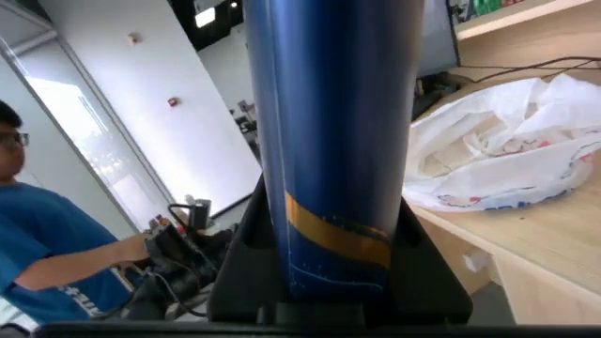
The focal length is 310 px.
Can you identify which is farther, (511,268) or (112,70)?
(112,70)

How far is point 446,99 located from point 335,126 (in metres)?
0.976

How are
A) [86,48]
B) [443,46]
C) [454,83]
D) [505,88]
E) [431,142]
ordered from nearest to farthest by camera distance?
[505,88], [431,142], [443,46], [454,83], [86,48]

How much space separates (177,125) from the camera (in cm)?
322.5

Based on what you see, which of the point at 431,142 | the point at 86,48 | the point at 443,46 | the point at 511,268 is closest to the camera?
the point at 511,268

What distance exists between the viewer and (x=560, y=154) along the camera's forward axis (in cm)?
35.3

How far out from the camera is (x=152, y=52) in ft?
9.945

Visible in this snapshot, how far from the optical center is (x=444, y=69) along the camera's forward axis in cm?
79.0

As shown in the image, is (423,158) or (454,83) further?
(454,83)

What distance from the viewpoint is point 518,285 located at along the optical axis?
30.7cm

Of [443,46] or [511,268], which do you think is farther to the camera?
[443,46]

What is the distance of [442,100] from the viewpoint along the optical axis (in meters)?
0.915

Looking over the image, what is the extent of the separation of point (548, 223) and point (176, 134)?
3.334 meters

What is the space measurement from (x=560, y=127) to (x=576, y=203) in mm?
95

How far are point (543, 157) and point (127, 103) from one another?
136.46 inches

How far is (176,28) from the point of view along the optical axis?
9.993 ft

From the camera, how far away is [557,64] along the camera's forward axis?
66.1cm

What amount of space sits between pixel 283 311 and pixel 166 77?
3.471 metres

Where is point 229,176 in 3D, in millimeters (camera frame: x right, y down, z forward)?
(-796, 67, 3489)

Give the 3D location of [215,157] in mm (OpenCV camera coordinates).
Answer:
(-932, -143, 3398)

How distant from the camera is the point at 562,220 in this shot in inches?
13.53

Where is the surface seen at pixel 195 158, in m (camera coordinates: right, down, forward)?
(-1.132, -0.130, 3.341)

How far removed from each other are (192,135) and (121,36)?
1149 mm
